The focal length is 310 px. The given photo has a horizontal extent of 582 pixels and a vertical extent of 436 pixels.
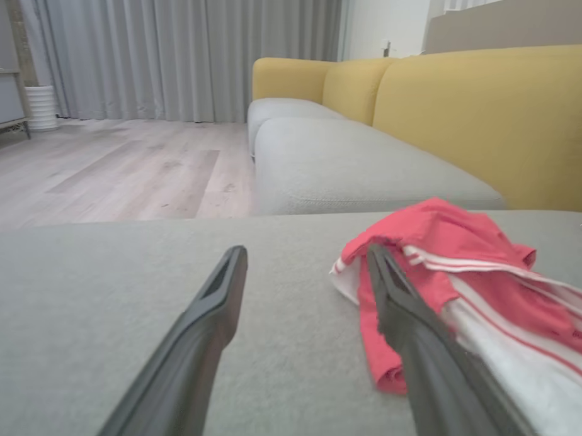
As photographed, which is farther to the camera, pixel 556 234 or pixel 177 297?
pixel 556 234

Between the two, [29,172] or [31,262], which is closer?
[31,262]

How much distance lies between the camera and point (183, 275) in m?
0.29

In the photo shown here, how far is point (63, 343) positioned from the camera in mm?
219

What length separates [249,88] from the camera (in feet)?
11.36

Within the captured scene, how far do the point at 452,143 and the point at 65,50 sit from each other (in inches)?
146.53

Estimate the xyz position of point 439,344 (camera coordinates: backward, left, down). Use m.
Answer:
(-0.066, -0.033, 0.028)

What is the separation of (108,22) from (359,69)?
2.70 meters

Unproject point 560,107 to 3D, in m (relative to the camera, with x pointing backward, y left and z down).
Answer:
(-0.621, -0.575, -0.238)

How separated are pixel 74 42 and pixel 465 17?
346.2 centimetres

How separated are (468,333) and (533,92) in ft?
2.45

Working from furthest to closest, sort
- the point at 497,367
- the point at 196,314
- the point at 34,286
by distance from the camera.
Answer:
the point at 34,286 → the point at 497,367 → the point at 196,314

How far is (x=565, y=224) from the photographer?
44.9cm

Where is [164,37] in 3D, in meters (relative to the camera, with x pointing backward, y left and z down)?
(-3.170, 1.269, -1.813)

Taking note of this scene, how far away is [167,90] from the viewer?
11.041 feet

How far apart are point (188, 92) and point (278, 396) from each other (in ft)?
12.12

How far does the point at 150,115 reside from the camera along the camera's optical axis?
3446 millimetres

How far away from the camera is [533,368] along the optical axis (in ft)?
0.64

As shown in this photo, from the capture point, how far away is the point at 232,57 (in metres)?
3.33

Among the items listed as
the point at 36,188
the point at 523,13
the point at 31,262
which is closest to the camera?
the point at 31,262

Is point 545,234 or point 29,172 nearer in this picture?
point 545,234

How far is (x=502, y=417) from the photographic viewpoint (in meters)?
0.05

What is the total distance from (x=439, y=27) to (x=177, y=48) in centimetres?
263.9
